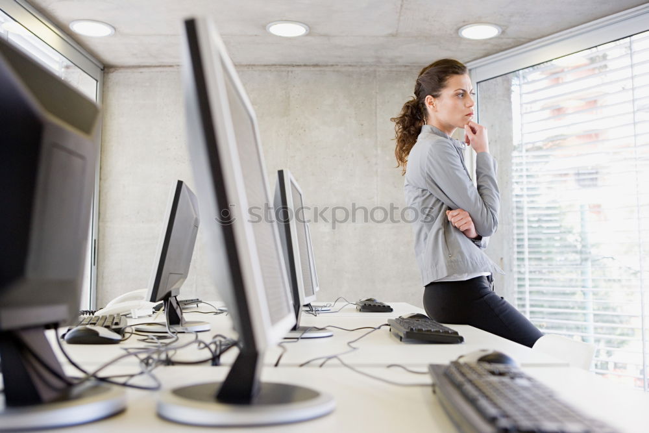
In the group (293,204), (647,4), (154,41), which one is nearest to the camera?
(293,204)

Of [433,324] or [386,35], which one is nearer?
[433,324]

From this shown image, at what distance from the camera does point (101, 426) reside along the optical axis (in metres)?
0.63

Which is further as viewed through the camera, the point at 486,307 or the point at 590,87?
the point at 590,87

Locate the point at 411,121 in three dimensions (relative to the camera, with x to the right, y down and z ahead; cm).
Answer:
(42, -45, 249)

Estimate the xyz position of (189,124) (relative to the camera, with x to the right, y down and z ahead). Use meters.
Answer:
(-0.17, -0.11, 0.65)

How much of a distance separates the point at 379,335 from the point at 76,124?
112 centimetres

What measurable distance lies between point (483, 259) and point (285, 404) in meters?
1.46

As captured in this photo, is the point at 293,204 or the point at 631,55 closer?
the point at 293,204

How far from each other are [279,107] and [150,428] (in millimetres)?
4161

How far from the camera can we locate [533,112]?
3.95 metres

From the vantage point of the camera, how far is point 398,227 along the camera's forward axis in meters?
4.54

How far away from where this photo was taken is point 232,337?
159cm

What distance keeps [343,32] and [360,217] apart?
1542 millimetres

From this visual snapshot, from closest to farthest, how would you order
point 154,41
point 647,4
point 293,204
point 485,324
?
point 293,204 → point 485,324 → point 647,4 → point 154,41

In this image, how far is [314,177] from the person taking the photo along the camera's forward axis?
4559mm

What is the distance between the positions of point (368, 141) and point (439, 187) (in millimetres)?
2582

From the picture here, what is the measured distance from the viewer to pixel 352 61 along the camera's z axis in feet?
14.8

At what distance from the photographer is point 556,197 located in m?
3.79

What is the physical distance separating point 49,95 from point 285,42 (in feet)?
11.9

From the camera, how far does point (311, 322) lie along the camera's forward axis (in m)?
1.95

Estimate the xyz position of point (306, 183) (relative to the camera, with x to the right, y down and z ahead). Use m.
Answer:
(-0.16, -0.29, 4.55)

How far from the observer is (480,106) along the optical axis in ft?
14.3
